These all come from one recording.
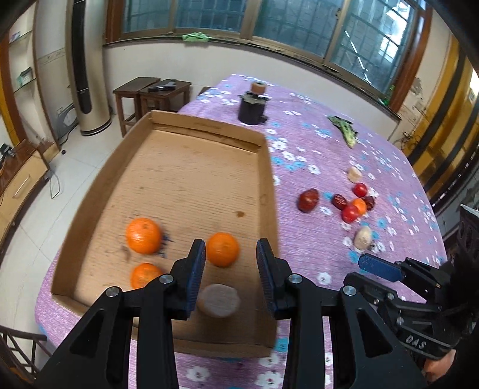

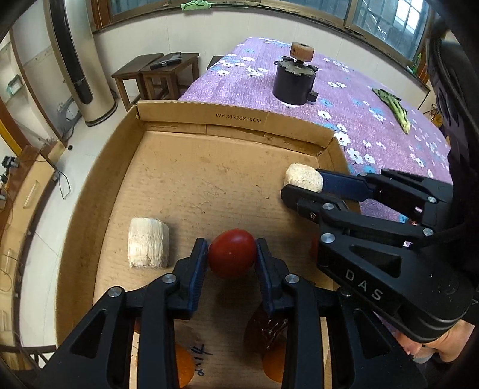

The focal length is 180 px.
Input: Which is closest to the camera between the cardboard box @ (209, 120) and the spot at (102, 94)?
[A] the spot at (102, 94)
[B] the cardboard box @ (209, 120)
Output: [B]
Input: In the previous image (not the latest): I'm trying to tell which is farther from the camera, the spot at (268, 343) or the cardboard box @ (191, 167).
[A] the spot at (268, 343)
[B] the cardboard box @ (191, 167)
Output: [B]
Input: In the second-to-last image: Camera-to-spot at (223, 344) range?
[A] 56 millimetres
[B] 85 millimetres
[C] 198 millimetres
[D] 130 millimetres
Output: [D]
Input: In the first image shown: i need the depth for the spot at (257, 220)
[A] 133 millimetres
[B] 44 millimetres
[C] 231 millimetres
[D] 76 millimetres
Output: [C]
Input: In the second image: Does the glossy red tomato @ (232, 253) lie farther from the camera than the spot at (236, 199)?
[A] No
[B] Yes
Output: [A]
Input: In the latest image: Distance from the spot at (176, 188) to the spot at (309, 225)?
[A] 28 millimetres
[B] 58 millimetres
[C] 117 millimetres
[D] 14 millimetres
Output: [C]
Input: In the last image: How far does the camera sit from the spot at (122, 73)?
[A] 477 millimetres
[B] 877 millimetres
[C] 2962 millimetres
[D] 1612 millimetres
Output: [B]
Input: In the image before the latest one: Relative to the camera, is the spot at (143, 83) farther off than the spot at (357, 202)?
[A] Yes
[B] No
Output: [A]
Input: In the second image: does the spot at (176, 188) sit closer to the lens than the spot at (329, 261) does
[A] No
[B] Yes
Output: [A]
